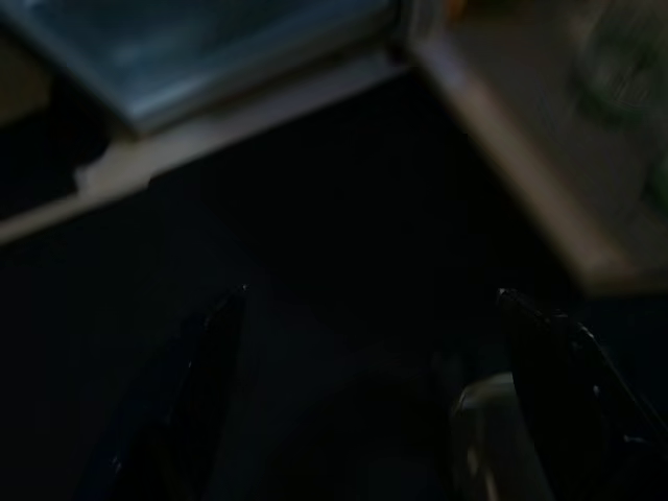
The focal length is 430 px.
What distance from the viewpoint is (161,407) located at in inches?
2.59

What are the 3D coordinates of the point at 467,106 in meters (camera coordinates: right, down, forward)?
(0.111, -0.120, 0.361)

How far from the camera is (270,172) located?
1.255 feet

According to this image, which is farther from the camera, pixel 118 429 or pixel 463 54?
pixel 463 54

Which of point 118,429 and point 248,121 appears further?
point 248,121

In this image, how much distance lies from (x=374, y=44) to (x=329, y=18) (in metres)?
0.050

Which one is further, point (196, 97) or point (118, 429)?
point (196, 97)

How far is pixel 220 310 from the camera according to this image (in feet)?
0.286

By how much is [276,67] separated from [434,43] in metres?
0.141

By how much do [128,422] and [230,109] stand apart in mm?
377

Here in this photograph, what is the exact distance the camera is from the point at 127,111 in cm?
36.3

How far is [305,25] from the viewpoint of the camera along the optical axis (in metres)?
0.362

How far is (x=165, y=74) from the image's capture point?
363mm

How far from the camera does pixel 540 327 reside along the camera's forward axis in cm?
8.6

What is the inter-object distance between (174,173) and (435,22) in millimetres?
263

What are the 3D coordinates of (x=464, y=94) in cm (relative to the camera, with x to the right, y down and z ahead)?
(11.0, -13.2, 36.3)

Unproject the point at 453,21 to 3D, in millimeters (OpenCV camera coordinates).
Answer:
(100, -194, 362)

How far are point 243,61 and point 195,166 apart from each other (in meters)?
0.102

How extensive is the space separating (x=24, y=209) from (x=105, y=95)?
13.6 centimetres

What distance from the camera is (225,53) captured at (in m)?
0.366

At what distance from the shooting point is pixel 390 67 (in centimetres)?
38.9
